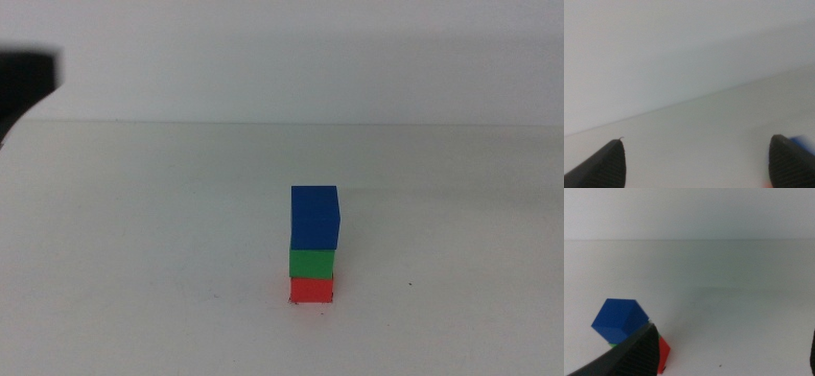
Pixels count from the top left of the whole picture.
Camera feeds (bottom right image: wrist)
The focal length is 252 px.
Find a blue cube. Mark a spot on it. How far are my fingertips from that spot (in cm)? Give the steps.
Where the fingertips would meet: at (736, 342), depth ≈ 11.9 cm
Blue cube: at (621, 318), depth ≈ 35.6 cm
Forward = object depth − fingertip depth = 35.6 − 11.9 = 23.7 cm
Right of the fingertips ≈ -14.8 cm
Down from the fingertips ≈ 3.0 cm
Total distance = √(forward² + right² + down²) = √(23.7² + (-14.8)² + 3.0²) = 28.1 cm
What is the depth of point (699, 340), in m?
0.48
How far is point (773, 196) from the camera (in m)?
0.57
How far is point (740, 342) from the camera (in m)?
0.46
